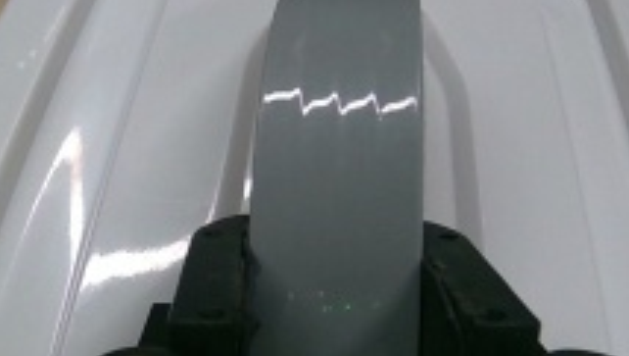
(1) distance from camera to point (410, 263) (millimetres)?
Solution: approximately 95 millimeters
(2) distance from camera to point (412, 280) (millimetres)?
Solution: approximately 95 millimeters
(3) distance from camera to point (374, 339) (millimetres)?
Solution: approximately 93 millimeters
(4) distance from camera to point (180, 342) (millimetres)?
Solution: approximately 73 millimeters
